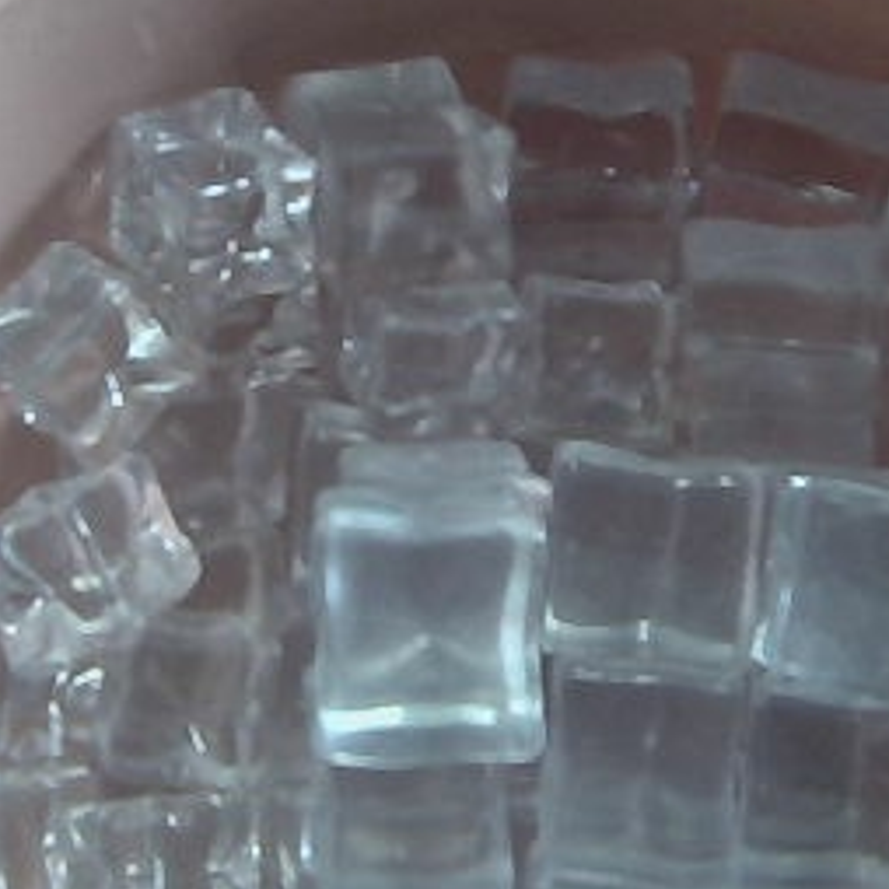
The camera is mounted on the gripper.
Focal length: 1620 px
Measured across, the ice at [71, 341] comes to 1 in.
